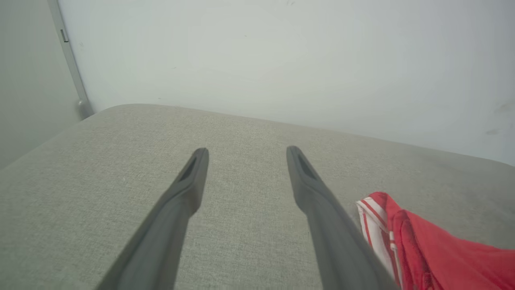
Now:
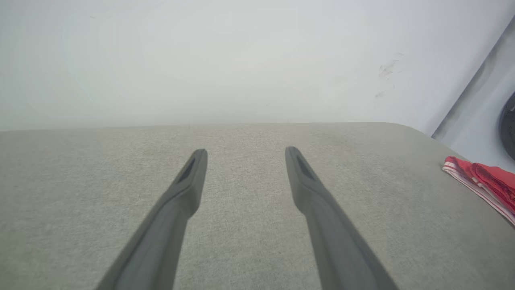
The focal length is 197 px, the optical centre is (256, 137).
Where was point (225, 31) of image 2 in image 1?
[342, 54]
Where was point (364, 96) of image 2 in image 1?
[473, 130]
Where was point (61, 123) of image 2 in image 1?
[202, 109]
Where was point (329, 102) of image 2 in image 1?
[431, 129]
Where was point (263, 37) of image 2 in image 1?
[375, 61]
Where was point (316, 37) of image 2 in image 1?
[429, 65]
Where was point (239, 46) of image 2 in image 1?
[351, 67]
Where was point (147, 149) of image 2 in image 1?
[280, 136]
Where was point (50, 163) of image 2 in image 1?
[221, 132]
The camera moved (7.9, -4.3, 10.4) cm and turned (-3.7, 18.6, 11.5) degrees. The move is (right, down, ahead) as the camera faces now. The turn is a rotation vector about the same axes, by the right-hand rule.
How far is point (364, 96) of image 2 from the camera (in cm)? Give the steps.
Same point in image 1: (473, 130)
Lens distortion: too large to triangulate
Depth ≈ 71.1 cm
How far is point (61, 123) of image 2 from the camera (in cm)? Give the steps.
Same point in image 1: (202, 109)
Lens distortion: too large to triangulate
Depth ≈ 47.5 cm
